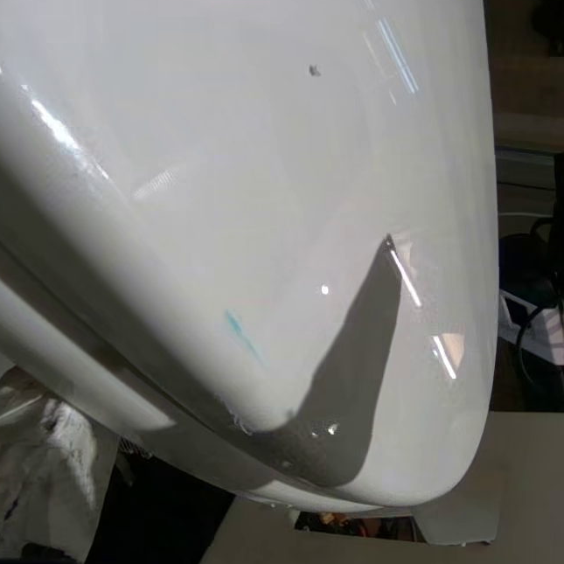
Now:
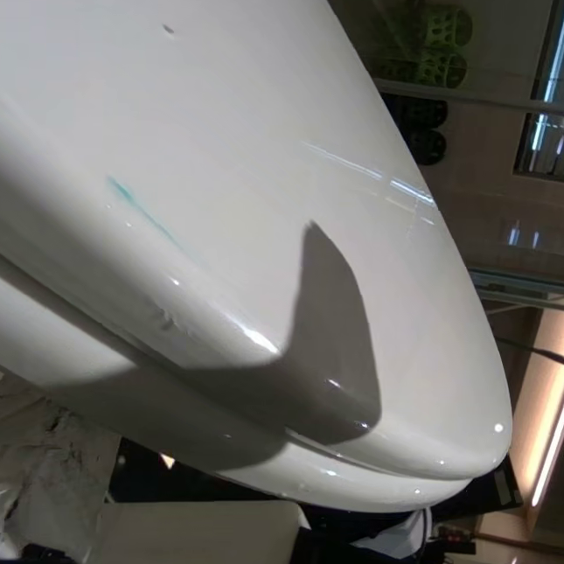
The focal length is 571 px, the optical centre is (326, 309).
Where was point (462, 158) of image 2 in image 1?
out of view
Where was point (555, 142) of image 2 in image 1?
out of view
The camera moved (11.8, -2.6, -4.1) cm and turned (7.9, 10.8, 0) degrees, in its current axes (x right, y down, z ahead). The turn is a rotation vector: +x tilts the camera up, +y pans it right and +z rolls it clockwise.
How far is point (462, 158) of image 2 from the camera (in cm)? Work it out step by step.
In image 1: out of view, so can't triangulate
Depth by eye ~ 170.7 cm
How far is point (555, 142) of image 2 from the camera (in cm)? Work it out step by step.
In image 1: out of view, so can't triangulate
Depth by eye ~ 164.5 cm
